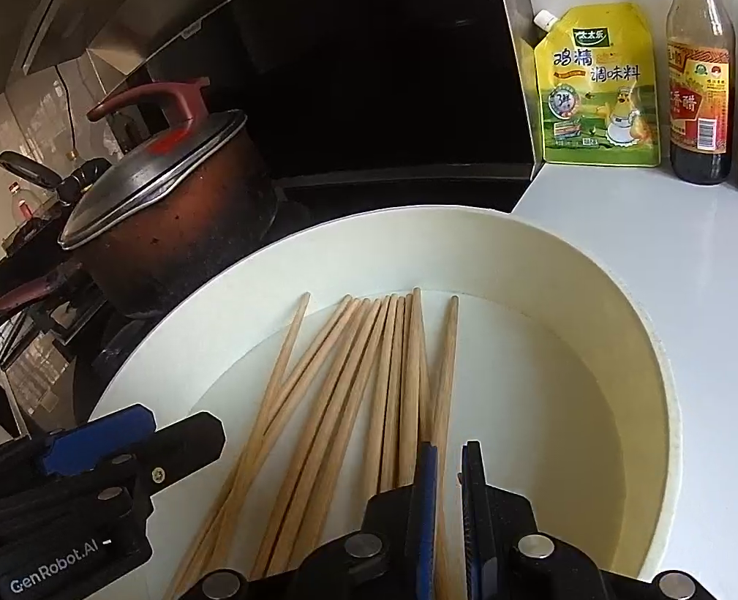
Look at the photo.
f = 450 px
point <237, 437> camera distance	251 millimetres
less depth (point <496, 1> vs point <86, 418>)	Point <496, 1>
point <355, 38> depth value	439 millimetres
